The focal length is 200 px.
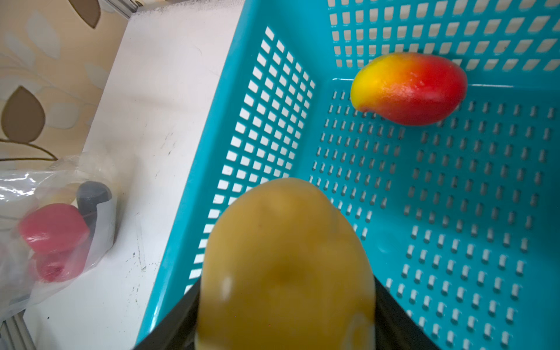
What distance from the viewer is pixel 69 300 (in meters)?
0.37

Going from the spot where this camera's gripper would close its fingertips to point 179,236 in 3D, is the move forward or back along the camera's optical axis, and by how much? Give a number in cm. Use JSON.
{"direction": "forward", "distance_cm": 3.8}

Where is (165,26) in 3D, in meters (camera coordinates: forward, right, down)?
(0.405, -0.252, -0.279)

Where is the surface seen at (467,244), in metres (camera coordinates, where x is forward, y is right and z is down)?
(0.149, 0.136, 0.053)

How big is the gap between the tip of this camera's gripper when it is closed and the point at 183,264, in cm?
8.2

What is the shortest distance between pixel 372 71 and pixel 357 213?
0.12 m

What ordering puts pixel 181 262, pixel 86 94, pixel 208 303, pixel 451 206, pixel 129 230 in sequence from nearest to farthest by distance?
pixel 208 303 < pixel 181 262 < pixel 451 206 < pixel 129 230 < pixel 86 94

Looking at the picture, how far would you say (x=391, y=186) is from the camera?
0.579ft

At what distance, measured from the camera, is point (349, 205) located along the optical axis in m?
0.19

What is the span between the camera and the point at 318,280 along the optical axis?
60mm

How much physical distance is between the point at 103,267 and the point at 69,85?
16.70 inches

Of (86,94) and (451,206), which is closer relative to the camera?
(451,206)

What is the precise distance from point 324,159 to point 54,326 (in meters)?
0.58

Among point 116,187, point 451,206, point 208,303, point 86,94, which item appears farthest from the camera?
point 86,94

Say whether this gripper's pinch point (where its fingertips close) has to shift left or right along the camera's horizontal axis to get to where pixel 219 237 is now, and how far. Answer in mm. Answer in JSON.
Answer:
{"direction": "left", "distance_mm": 22}

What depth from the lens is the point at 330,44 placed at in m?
0.18

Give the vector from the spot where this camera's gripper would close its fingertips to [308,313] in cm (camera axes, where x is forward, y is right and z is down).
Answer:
(-3.7, 0.7, -1.1)

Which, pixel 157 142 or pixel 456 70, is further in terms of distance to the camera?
pixel 157 142

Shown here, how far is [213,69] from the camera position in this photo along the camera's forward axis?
1.033ft

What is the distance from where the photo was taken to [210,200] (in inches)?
5.58

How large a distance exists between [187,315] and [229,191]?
0.09 meters

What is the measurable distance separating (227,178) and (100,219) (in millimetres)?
289

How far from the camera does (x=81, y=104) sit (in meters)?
0.49

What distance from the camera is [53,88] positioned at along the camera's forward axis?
451mm

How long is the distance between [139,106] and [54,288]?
29.7cm

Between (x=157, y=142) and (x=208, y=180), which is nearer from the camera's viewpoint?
(x=208, y=180)

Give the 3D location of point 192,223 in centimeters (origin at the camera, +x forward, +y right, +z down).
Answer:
(13.5, -6.5, 3.5)
